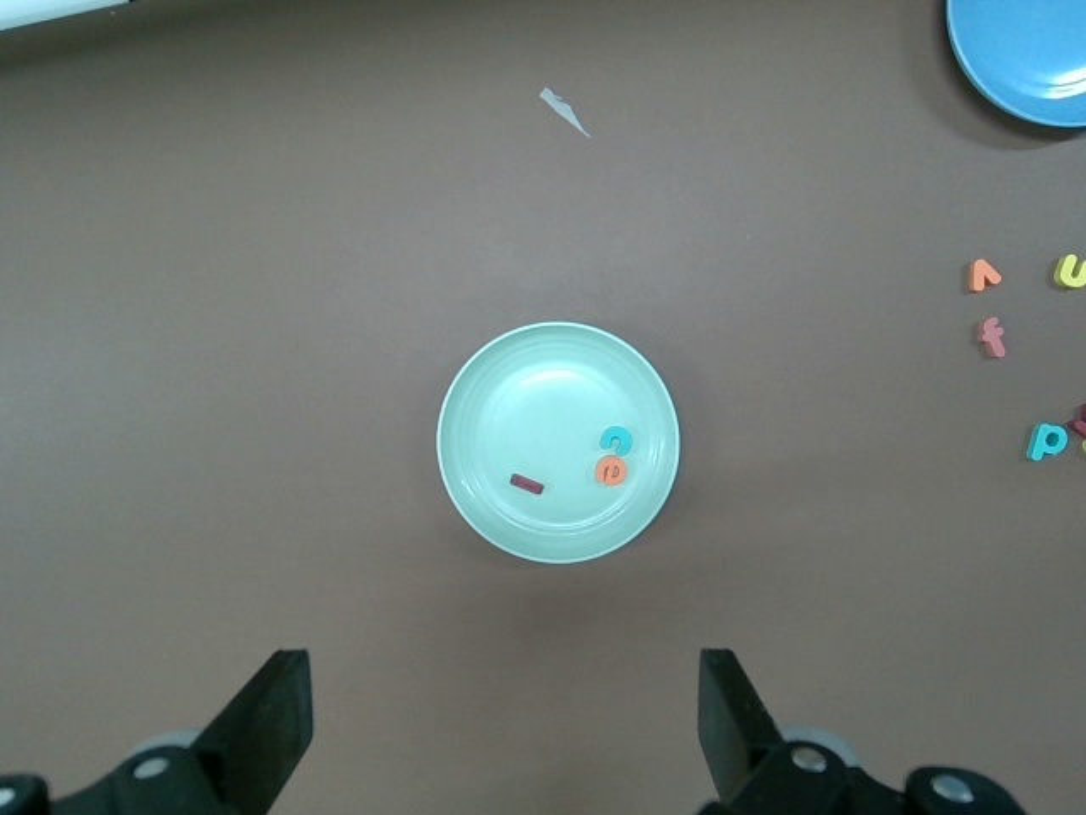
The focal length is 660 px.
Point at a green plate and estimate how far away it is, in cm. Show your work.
Position in the image: (530, 408)
Opposite edges: (520, 328), (596, 555)
Apparent size = sqrt((596 - 520)^2 + (555 - 328)^2) = 239 px
Physical size: about 19.7 cm
Distance from the camera = focal length * physical size / apparent size = 660 * 19.7 / 239 = 54.4 cm
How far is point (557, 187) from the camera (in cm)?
54.5
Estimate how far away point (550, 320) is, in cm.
55.3
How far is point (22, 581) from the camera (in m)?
0.592
